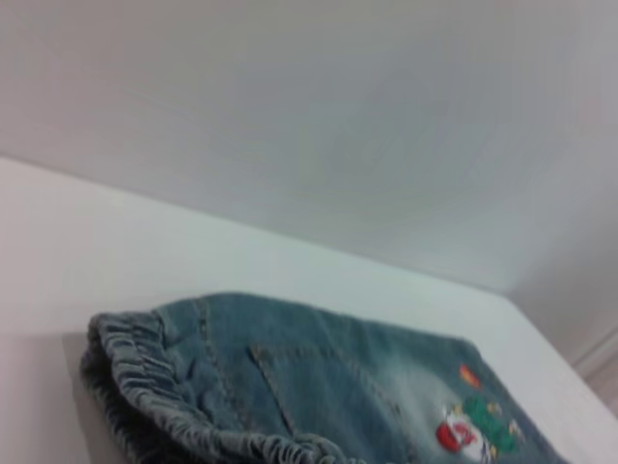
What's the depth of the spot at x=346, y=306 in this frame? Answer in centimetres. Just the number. 56.5
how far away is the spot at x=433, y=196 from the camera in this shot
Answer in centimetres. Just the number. 66.0
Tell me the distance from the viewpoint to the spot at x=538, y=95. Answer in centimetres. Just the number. 61.7
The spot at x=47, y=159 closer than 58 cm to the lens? Yes.
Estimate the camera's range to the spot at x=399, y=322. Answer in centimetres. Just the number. 61.5
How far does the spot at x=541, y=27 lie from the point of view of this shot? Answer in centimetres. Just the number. 54.6
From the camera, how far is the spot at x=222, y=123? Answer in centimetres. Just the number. 45.9
